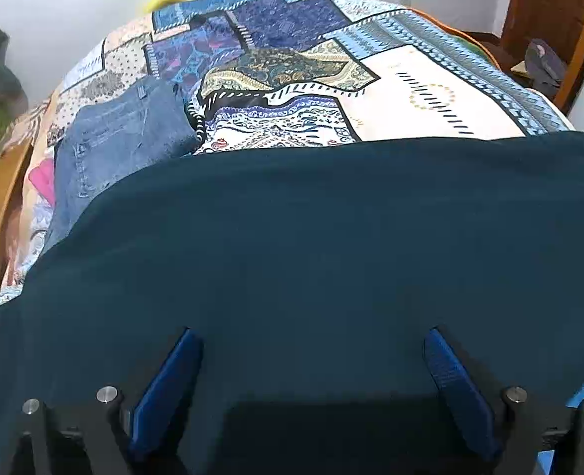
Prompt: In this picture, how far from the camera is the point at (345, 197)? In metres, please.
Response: Depth: 0.172 m.

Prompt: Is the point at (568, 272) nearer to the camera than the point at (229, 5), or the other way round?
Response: The point at (568, 272) is nearer.

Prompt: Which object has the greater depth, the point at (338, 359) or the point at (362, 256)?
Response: It's the point at (362, 256).

